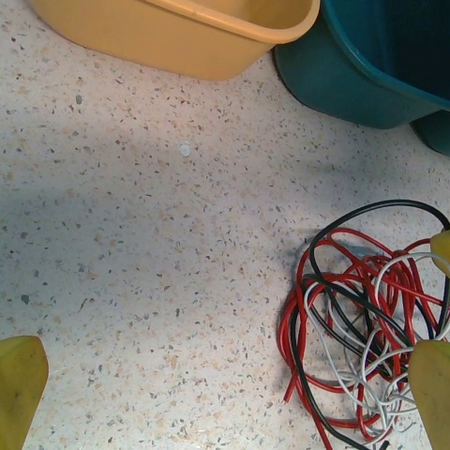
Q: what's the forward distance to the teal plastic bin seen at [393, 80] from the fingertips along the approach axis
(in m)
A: Roughly 0.177 metres.
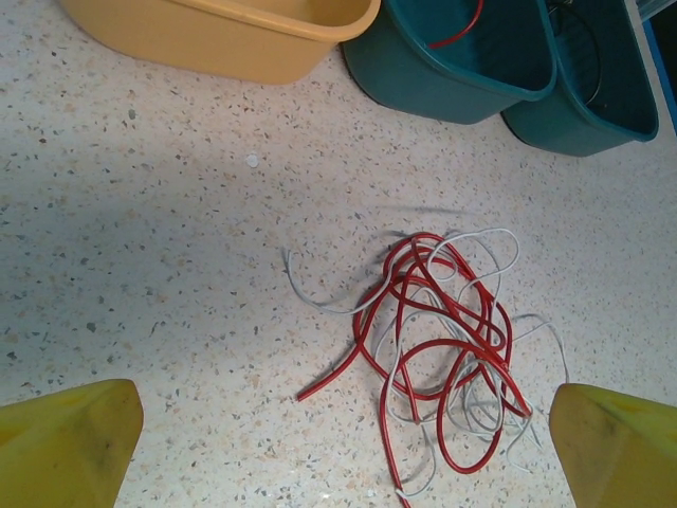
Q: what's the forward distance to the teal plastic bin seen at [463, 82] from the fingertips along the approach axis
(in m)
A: Roughly 0.203 metres.
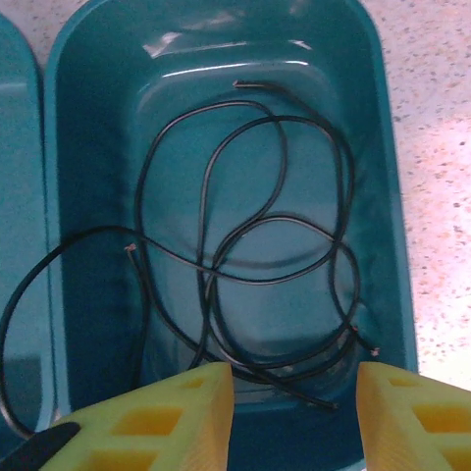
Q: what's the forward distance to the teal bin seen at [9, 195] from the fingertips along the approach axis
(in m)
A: Roughly 0.163 metres.
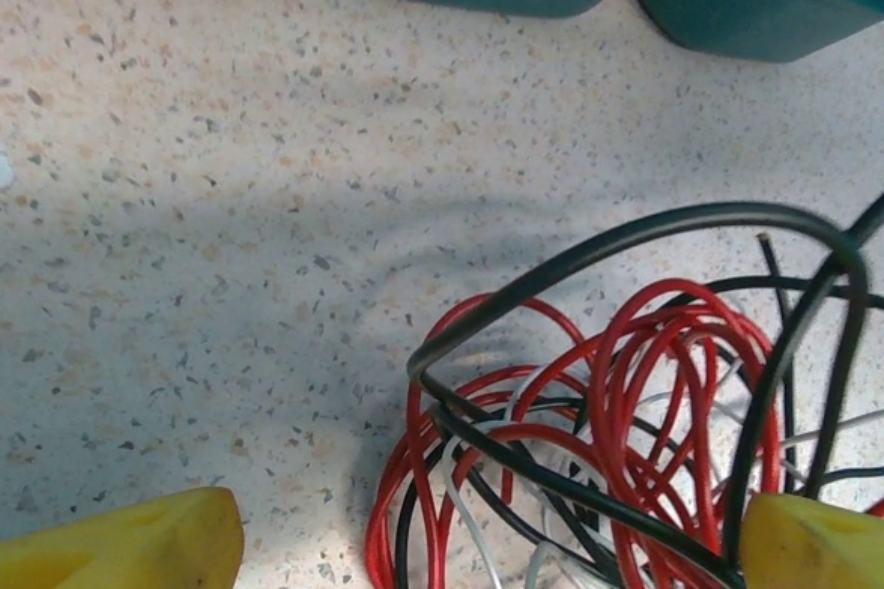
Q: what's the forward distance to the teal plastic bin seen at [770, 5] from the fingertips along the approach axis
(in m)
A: Roughly 0.202 metres.
